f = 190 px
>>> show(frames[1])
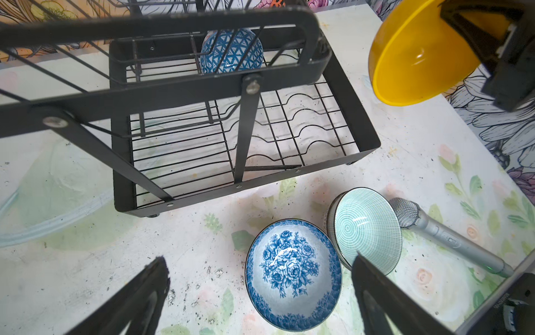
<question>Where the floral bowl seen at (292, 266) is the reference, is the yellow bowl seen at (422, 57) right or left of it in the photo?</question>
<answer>Right</answer>
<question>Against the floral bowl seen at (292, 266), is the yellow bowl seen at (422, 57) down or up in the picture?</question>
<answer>Up</answer>
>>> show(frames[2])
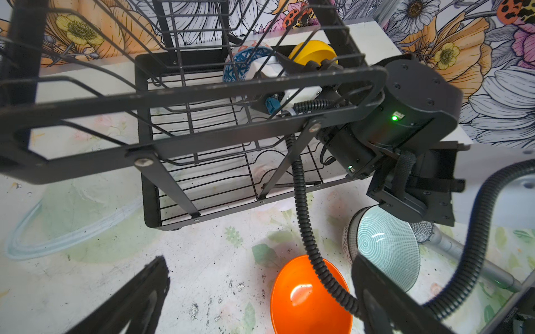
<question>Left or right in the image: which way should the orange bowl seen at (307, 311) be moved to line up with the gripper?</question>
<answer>Left</answer>
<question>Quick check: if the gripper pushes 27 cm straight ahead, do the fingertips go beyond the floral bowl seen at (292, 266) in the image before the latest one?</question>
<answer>Yes</answer>
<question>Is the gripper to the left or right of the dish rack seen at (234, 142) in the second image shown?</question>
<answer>Right</answer>
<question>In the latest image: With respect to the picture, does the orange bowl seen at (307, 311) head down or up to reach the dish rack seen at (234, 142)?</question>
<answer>Up</answer>
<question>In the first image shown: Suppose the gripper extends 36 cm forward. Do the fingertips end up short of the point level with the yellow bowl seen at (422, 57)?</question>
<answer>No</answer>
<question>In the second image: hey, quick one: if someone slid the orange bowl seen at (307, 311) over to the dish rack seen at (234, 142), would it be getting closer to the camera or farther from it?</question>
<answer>Closer</answer>
